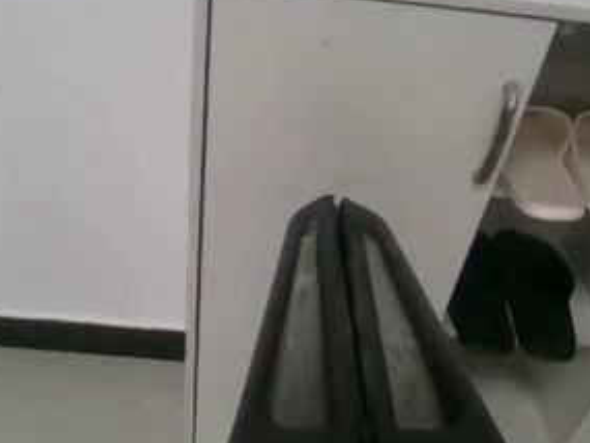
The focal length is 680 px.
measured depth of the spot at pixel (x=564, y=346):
34.8 inches
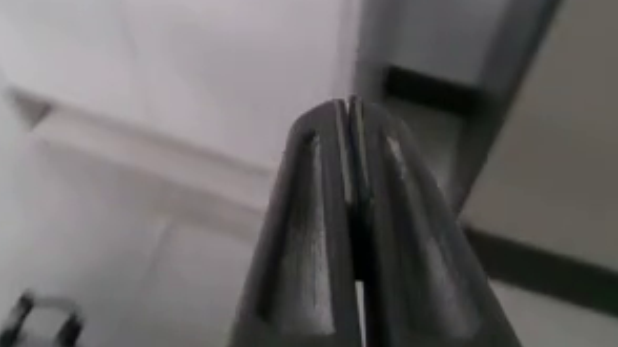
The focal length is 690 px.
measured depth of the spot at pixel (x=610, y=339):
41.7 inches
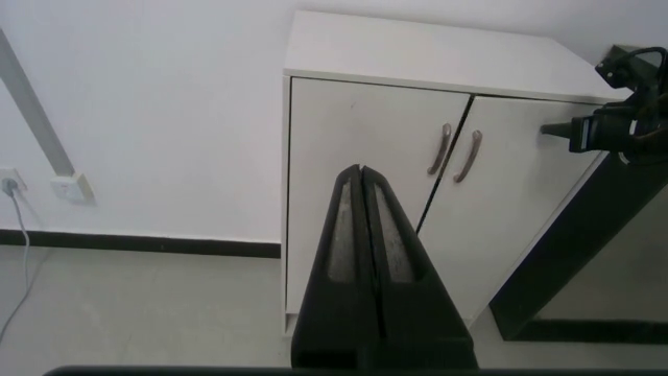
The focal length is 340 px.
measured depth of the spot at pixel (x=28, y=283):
42.4 inches
